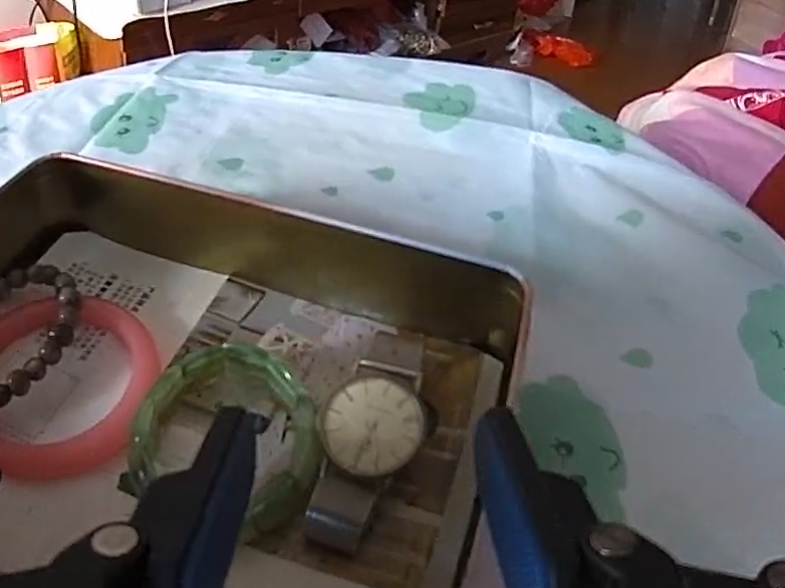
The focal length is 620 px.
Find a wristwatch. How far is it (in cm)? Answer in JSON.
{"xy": [374, 417], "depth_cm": 17.4}
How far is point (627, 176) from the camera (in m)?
0.313
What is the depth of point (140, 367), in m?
0.196
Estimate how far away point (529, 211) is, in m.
0.289
